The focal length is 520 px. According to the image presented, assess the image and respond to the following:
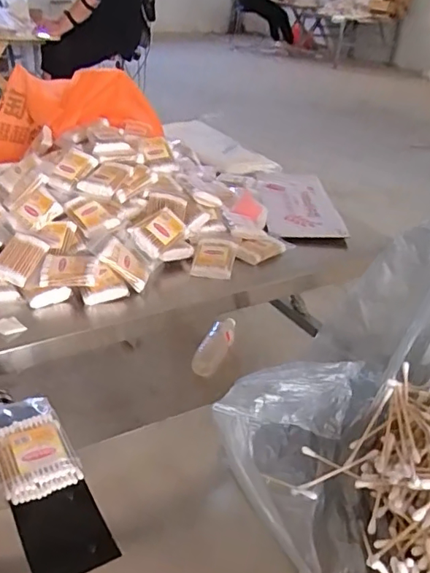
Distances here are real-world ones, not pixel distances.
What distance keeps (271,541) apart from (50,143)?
786 millimetres

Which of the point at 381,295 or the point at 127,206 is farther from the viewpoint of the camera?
the point at 127,206

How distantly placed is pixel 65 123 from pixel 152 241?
0.36m

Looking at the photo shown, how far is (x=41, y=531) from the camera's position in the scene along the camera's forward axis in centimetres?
35.5

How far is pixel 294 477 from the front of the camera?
0.41 m

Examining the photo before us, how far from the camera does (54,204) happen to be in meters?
0.73

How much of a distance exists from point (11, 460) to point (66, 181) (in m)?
0.49

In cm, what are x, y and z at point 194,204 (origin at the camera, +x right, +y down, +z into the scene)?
(-3.5, -12.4, 82.2)

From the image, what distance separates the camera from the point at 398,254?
0.50 meters

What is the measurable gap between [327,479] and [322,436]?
0.111 feet

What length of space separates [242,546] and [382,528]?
0.333ft

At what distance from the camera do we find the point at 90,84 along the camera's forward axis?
3.117ft

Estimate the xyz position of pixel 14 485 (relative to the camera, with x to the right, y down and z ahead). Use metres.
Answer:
(-0.157, 0.156, 0.379)

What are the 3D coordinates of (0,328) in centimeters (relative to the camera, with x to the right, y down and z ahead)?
(-25.5, 4.9, 59.4)

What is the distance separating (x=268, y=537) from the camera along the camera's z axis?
0.38 m

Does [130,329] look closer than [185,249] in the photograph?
No

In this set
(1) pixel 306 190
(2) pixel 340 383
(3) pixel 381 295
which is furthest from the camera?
(1) pixel 306 190

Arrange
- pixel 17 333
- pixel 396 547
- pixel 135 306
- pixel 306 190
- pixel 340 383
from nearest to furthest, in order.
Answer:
pixel 396 547
pixel 340 383
pixel 17 333
pixel 135 306
pixel 306 190

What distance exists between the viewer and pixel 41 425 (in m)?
0.43

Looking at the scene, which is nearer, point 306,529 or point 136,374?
point 306,529

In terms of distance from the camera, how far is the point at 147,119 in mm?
976

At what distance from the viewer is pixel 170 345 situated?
4.702 ft
